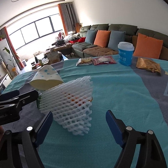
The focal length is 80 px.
- distance from camera to point x=81, y=51?
(A) 172.7 cm (B) 73.5 cm (C) 264.7 cm (D) 112.7 cm
- A
- Camera distance of the cracker packet at x=85, y=61?
(A) 49.9 cm (B) 30.8 cm
- B
- How far is the pink packet at x=104, y=60 from me, looking through this camera?
(A) 10.0 cm (B) 30.2 cm (C) 17.4 cm
- B
- What's the 3D distance the blue lidded cup at x=125, y=54 to the pink packet at x=104, y=60?
(A) 8.9 cm (B) 5.4 cm
- A
- what depth is the blue lidded cup at x=125, y=54 at
(A) 16.5 cm (B) 35.0 cm (C) 24.1 cm
- C
- Along the viewing direction, how far away is point x=142, y=67?
(A) 46.3 cm (B) 11.8 cm (C) 6.0 cm (D) 23.4 cm
- D
